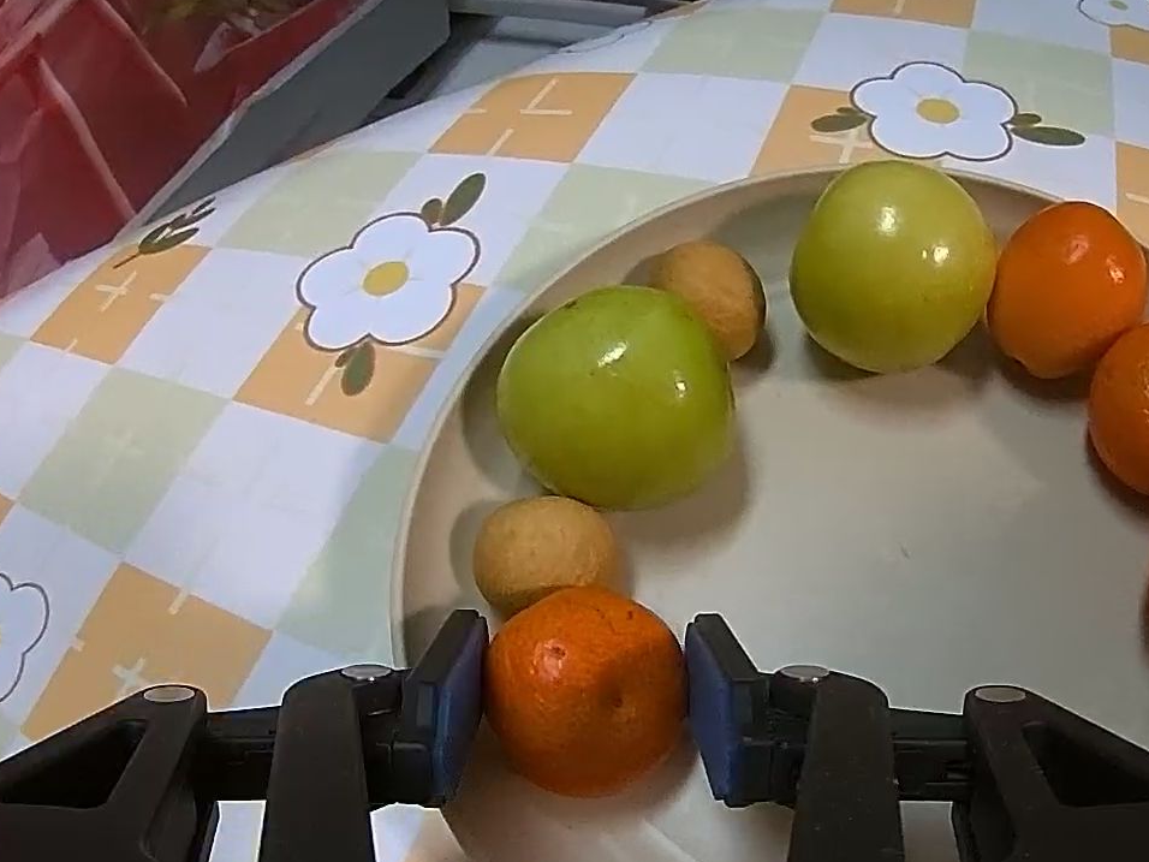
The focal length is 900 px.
The distance from the camera to the beige plate is 17.7 centimetres.
For the tangerine at (587,670), the width is 3.4 centimetres.
The distance from the camera to the tangerine at (587,670) is 14.1 centimetres.
The segment joining the tangerine at (587,670) and the beige plate at (928,534) has a length of 8.2 centimetres.
